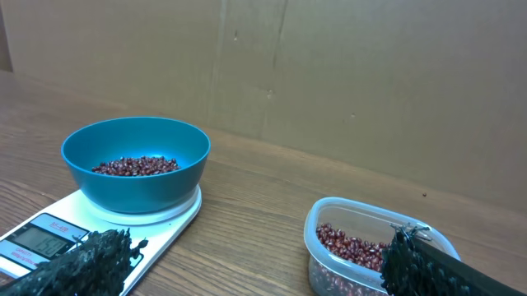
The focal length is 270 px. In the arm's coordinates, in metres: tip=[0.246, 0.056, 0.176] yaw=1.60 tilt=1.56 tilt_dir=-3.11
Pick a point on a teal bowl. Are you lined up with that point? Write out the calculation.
Teal bowl: pixel (128, 136)
Going straight down, the gripper lands: below the picture
Gap right in the picture: about -0.184 m
Gap up in the picture: about 0.290 m
Picture right, in the arm's axes = (cos(yaw), sin(yaw)) = (cos(1.60), sin(1.60)) = (-0.029, 1.000)
Picture up, in the arm's axes = (-sin(yaw), cos(yaw)) = (-1.000, -0.029)
Move = gap right * picture right + gap up * picture up = -0.184 * (-0.029, 1.000) + 0.290 * (-1.000, -0.029) = (-0.285, -0.192) m
New position = tip + move = (0.246, 0.056) + (-0.285, -0.192) = (-0.039, -0.136) m
Distance to move = sqrt((-0.285)^2 + (-0.192)^2) = 0.344 m
Lined up (within 0.02 m)? 0.344 >= 0.02, so no
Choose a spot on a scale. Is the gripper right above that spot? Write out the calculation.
Scale: pixel (39, 239)
Going straight down, the gripper lands: below the picture
Gap right in the picture: about -0.210 m
Gap up in the picture: about 0.138 m
Picture right, in the arm's axes = (cos(yaw), sin(yaw)) = (cos(1.60), sin(1.60)) = (-0.029, 1.000)
Picture up, in the arm's axes = (-sin(yaw), cos(yaw)) = (-1.000, -0.029)
Move = gap right * picture right + gap up * picture up = -0.210 * (-0.029, 1.000) + 0.138 * (-1.000, -0.029) = (-0.132, -0.214) m
New position = tip + move = (0.246, 0.056) + (-0.132, -0.214) = (0.114, -0.158) m
Distance to move = sqrt((-0.132)^2 + (-0.214)^2) = 0.251 m
Lined up (within 0.02 m)? 0.251 >= 0.02, so no
